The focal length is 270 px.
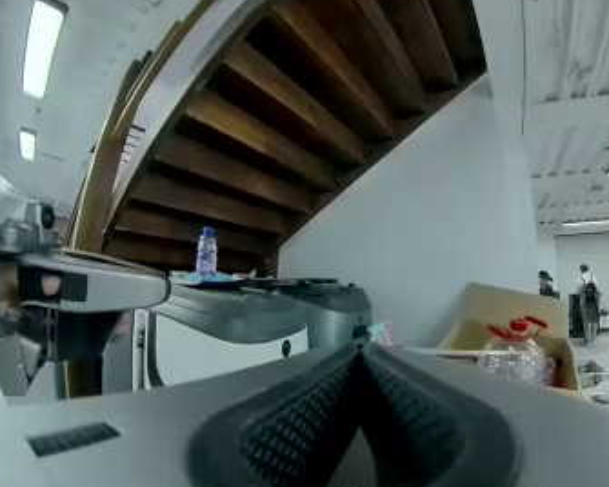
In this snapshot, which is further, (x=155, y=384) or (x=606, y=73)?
(x=606, y=73)

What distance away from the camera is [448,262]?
156.2 centimetres

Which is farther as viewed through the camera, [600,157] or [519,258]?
[600,157]

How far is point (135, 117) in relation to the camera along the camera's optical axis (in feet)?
4.669

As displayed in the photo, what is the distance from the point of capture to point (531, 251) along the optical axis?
1419mm

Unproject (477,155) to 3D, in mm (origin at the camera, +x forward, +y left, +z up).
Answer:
(1490, -1102, 565)

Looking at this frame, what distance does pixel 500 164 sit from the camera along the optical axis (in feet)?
4.686

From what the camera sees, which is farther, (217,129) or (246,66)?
(217,129)

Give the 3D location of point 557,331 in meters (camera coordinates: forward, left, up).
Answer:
(0.996, -1.220, -0.484)

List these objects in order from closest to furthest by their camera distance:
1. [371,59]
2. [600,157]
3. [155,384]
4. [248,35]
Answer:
[155,384] → [248,35] → [371,59] → [600,157]

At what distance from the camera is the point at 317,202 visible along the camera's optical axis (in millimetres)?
2052

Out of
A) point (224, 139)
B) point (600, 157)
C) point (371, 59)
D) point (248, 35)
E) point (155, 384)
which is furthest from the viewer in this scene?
point (600, 157)

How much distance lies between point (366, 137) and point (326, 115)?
0.410m

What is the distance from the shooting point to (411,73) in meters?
1.331

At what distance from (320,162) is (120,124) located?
4.099 feet

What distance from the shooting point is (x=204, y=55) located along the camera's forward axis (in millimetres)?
957

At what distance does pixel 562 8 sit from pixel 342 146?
62.15 inches

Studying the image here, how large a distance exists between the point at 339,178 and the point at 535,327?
1549mm

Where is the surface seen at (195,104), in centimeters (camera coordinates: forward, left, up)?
(111.4, 49.6, 58.9)

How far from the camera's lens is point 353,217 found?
1.917 metres

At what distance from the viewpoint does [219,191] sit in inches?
68.07

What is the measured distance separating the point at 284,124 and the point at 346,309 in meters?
1.035

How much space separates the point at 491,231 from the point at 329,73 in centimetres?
132.6
